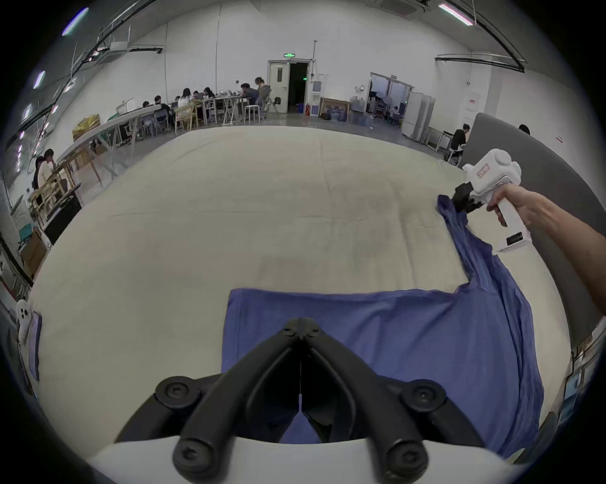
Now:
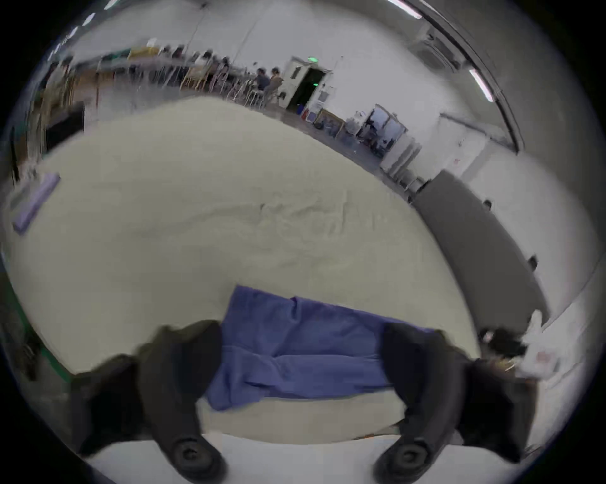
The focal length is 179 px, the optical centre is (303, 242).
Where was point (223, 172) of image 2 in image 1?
[170, 256]
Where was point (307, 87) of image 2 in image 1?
[298, 84]
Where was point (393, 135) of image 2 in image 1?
[401, 97]
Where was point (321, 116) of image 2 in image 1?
[324, 106]
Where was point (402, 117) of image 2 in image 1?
[401, 77]
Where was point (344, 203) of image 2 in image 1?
[395, 215]
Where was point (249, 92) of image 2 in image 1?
[243, 110]
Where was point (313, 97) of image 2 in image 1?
[308, 91]
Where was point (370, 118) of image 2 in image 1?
[372, 90]
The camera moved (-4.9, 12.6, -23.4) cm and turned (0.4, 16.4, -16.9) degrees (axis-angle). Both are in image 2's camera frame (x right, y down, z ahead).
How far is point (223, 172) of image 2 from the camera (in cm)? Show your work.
Same point in image 1: (170, 256)
Lens distortion: too large to triangulate
Depth by eye ≈ 38.4 cm
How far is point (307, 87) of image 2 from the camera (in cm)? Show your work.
Same point in image 1: (298, 84)
Lens distortion: too large to triangulate
Depth by eye ≈ 515.6 cm
